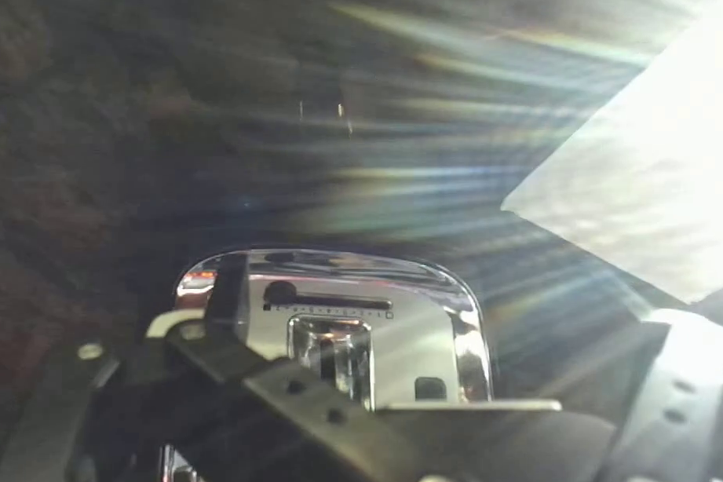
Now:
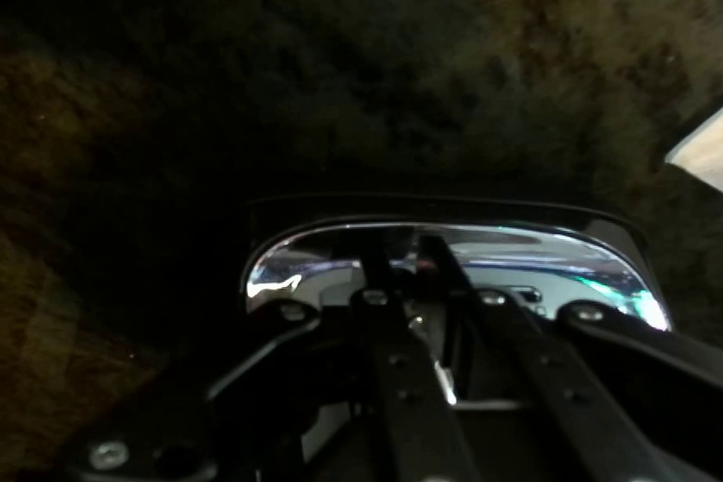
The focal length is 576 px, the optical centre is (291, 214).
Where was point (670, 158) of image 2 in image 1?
[503, 206]
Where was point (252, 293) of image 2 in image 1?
[180, 294]
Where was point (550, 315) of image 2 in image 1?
[398, 320]
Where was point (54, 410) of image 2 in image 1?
hidden
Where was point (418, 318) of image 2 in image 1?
[294, 317]
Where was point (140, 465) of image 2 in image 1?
on the gripper
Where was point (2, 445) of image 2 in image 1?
[1, 432]
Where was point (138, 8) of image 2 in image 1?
[107, 96]
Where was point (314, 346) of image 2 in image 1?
on the gripper
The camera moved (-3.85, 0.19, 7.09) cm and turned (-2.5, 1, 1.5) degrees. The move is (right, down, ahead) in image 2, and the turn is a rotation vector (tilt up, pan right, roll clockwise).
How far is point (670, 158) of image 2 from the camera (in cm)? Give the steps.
Same point in image 1: (503, 206)
Lens distortion: small
With the camera's turn undone = (503, 206) rotated by (2.5, -1, -1.5) degrees = (491, 176)
Shift in x = 491 − 670 = -179 px
Pixels from centre = 491 − 291 = 200 px
Depth = (focal length × move right − pixels from centre × move ahead) / shift = (576 × (-3.85) − 200 × 7.09) / (-179) = (-2217.6 − 1418) / (-179) = -3635.6 / (-179) = 20.3 cm
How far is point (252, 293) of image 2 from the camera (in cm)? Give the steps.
Same point in image 1: (180, 294)
Lens distortion: small
With the camera's turn undone = (180, 294) rotated by (2.5, -1, -1.5) degrees = (172, 272)
Shift in x = 172 − 252 = -80 px
Pixels from centre = 172 − 291 = -119 px
Depth = (focal length × move right − pixels from centre × move ahead) / shift = (576 × (-3.85) − (-119) × 7.09) / (-80) = (-2217.6 − (-843.71)) / (-80) = -1373.89 / (-80) = 17.2 cm
